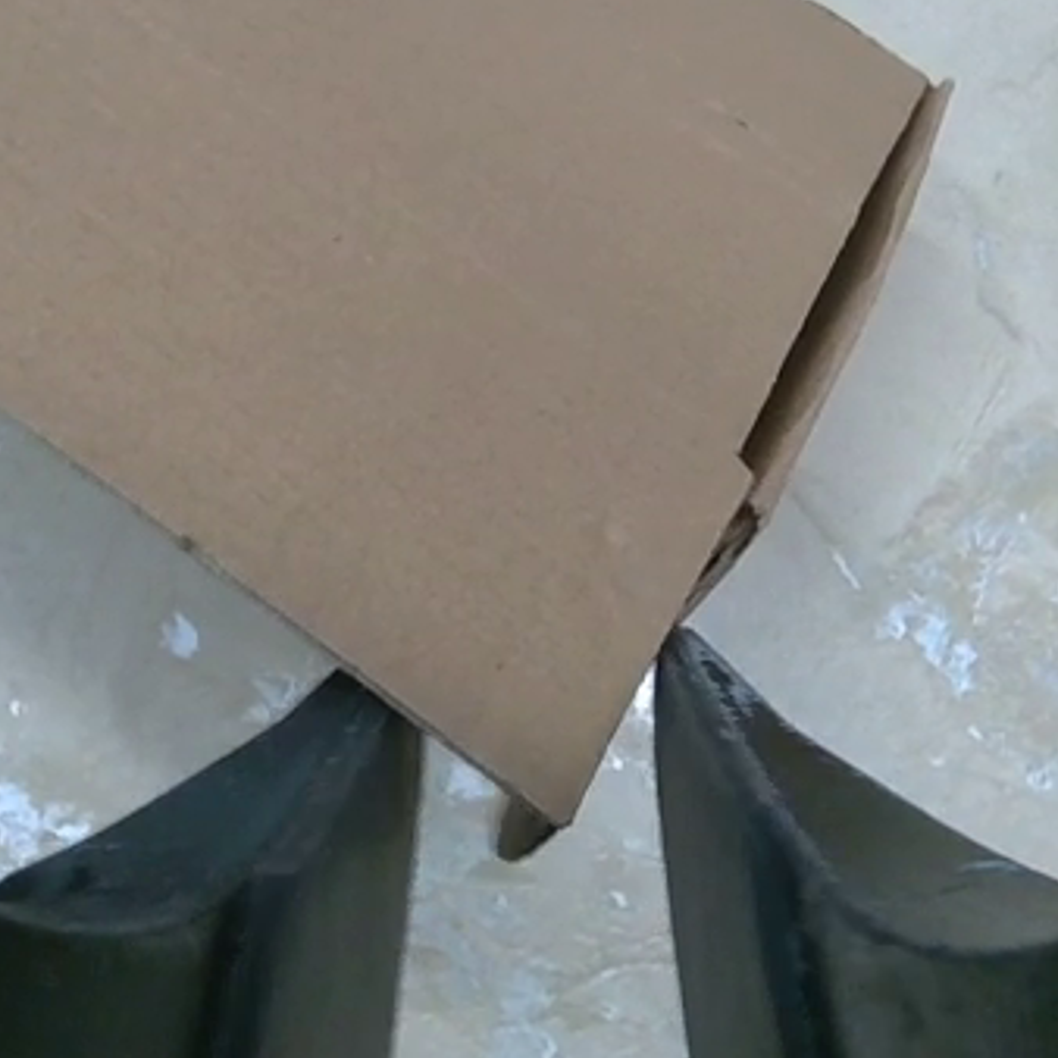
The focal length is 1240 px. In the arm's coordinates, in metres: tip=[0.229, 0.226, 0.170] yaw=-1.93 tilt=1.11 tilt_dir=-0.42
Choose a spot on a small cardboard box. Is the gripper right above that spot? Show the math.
Small cardboard box: pixel (364, 176)
Spot straight below the gripper: (532, 649)
Offset right in the picture ≈ -0.023 m
Offset up in the picture ≈ 0.064 m
Picture right, in the arm's axes = (cos(yaw), sin(yaw)) = (cos(-1.93), sin(-1.93)) = (-0.352, -0.936)
Picture up, in the arm's axes = (-sin(yaw), cos(yaw)) = (0.936, -0.352)
Move = offset right * picture right + offset up * picture up = -0.023 * (-0.352, -0.936) + 0.064 * (0.936, -0.352) = (0.068, -0.001) m
New position = tip + move = (0.229, 0.226) + (0.068, -0.001) = (0.297, 0.225) m
Length of the move = sqrt(0.068^2 + (-0.001)^2) = 0.068 m
Lined up (within 0.02 m)? 0.068 >= 0.02, so no
